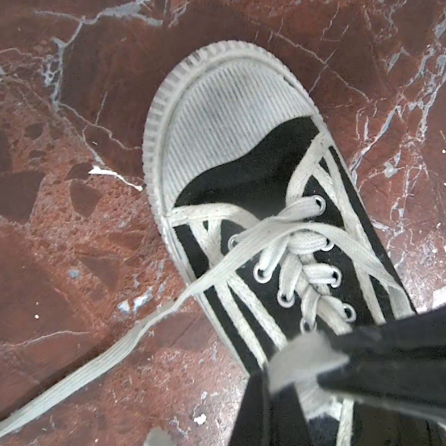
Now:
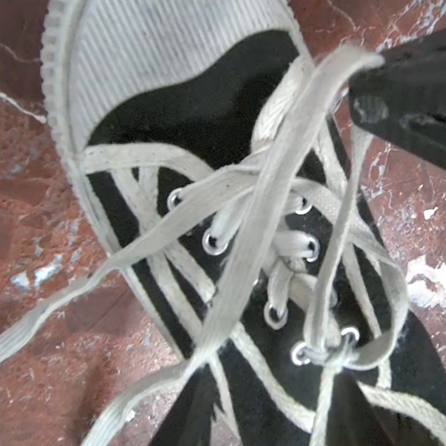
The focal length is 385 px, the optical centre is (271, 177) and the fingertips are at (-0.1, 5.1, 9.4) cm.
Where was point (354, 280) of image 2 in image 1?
[370, 301]
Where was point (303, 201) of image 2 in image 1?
[326, 241]
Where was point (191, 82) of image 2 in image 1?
[242, 159]
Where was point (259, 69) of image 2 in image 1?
[290, 145]
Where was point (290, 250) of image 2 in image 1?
[317, 279]
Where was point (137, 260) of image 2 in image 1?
[208, 287]
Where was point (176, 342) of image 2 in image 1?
[237, 351]
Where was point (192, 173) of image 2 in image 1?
[244, 223]
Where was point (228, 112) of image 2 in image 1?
[269, 177]
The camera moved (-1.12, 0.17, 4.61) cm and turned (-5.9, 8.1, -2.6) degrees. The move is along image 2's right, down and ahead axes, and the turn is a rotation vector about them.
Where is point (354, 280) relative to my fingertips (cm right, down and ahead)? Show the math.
Same point in image 1: (370, 301)
Lens distortion: small
Without the rotation = (370, 301) rotated by (5.9, -8.1, 2.6) degrees = (307, 259)
Parallax in x = 307 - 354 = -47 px
Pixels from centre = 307 - 271 = 36 px
Depth = (focal length × move right - pixels from centre × move ahead) / parallax = (385 × (-1.12) - 36 × 4.61) / (-47) = (-431.2 - 165.96) / (-47) = -597.16 / (-47) = 12.7 cm
Right of the camera ≈ 2.7 cm
Down from the camera ≈ 3.2 cm
Offset = (right, down, depth) - fingertips = (2.7, 3.2, 12.7) - (-0.1, 5.1, 9.4) = (2.8, -1.9, 3.3) cm
Between the fingers? no
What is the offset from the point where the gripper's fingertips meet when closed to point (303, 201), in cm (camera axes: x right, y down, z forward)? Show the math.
Same point in image 1: (326, 241)
Lens distortion: small
Without the rotation = (326, 241) rotated by (5.9, -8.1, 2.6) degrees = (269, 201)
Parallax in x = 269 - 303 = -34 px
Pixels from centre = 269 - 271 = -2 px
Depth = (focal length × move right - pixels from centre × move ahead) / parallax = (385 × (-1.12) - (-2) × 4.61) / (-34) = (-431.2 - (-9.22)) / (-34) = -421.98 / (-34) = 12.4 cm
Right of the camera = (x - centre x) × depth / focal length = (303 - 271) × 12.4 / 385 = 1.0 cm
Down from the camera = (y - centre y) × depth / focal length = (201 - 177) × 12.4 / 385 = 0.8 cm
Offset = (right, down, depth) - fingertips = (1.0, 0.8, 12.4) - (-0.1, 5.1, 9.4) = (1.1, -4.3, 3.0) cm
Between the fingers? no
